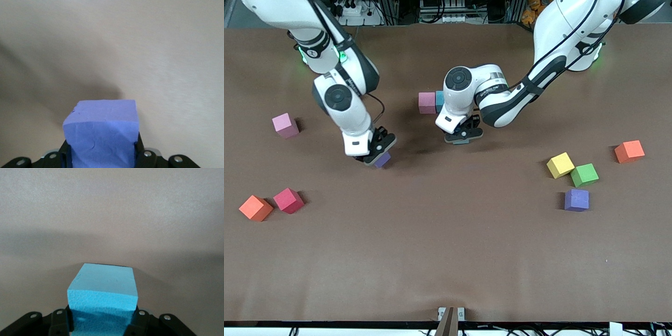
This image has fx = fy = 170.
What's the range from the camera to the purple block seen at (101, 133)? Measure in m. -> Roughly 0.126 m.
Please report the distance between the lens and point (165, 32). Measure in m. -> Roughly 0.201 m.
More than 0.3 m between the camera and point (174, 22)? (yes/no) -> No.
